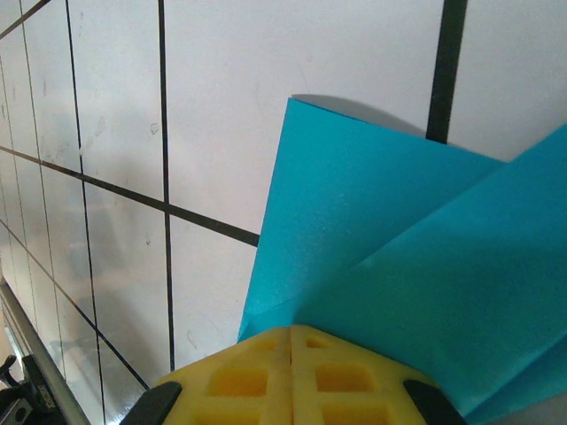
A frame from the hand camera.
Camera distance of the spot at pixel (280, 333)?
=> The depth is 8.4 centimetres.
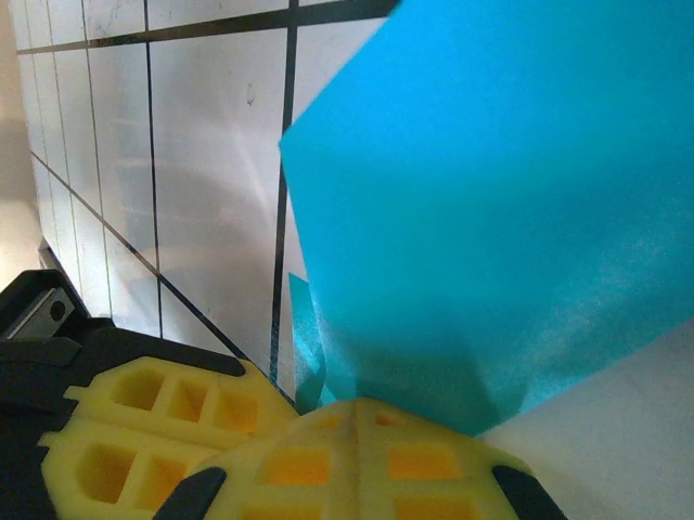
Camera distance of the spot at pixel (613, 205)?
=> The depth is 5.2 centimetres.
